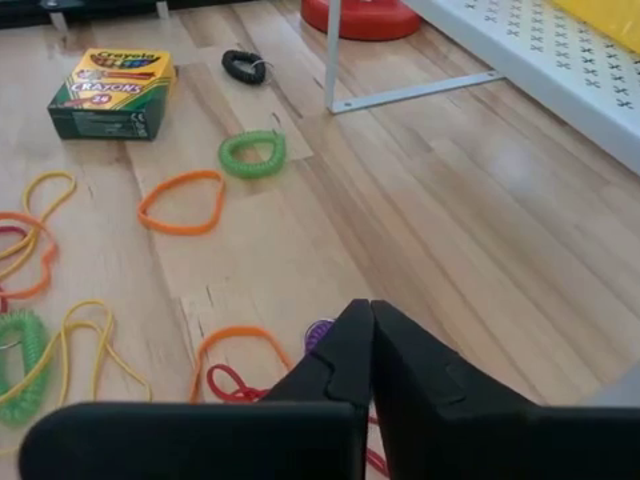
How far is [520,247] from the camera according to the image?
296 mm

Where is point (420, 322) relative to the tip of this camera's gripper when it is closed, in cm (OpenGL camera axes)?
(4.5, -2.9, -14.5)

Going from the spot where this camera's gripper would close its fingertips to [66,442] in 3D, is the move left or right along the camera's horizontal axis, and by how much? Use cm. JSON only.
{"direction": "left", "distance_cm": 3.5}

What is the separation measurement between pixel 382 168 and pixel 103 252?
20.9cm

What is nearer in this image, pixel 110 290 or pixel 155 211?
pixel 110 290

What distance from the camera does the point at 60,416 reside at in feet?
0.114

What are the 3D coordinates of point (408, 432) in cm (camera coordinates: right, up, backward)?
(1.4, -3.1, -6.9)

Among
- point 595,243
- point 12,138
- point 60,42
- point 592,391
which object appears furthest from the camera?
point 60,42

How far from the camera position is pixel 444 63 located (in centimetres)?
46.9

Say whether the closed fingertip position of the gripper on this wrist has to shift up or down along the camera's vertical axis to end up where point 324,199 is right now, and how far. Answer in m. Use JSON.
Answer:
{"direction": "up", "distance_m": 0.049}

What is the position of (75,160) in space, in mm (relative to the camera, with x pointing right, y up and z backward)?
(-186, 60, -334)

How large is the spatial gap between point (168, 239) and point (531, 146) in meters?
0.312

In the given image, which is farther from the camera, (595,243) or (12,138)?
(12,138)

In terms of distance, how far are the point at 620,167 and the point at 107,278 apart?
410 millimetres

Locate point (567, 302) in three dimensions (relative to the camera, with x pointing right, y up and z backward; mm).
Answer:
(157, -39, -267)

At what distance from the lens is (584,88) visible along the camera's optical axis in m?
0.168

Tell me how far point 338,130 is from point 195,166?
4.90 inches

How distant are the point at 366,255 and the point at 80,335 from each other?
0.173 meters

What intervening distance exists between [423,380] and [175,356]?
7.78 inches

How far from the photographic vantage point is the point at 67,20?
18.69 inches

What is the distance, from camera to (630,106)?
0.162m

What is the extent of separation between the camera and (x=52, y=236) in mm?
283

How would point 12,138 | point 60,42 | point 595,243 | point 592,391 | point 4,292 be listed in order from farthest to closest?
point 60,42
point 12,138
point 595,243
point 4,292
point 592,391

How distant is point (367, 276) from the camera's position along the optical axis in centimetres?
27.4

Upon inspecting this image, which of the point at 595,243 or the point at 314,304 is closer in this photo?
the point at 314,304

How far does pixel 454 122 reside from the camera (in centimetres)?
39.5

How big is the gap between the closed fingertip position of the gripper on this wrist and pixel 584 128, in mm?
124
